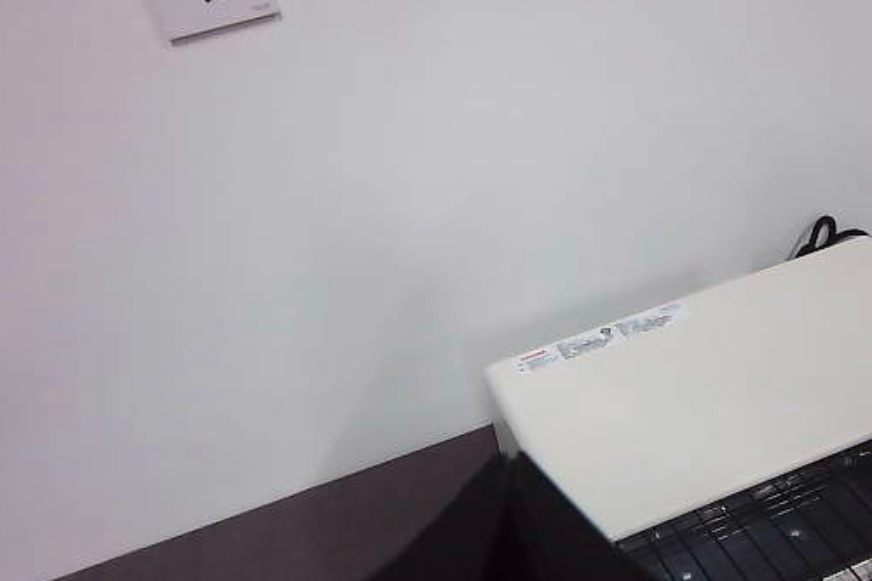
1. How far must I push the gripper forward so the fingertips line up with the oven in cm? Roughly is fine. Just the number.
34
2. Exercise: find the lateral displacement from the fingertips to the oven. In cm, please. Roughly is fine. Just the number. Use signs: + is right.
19
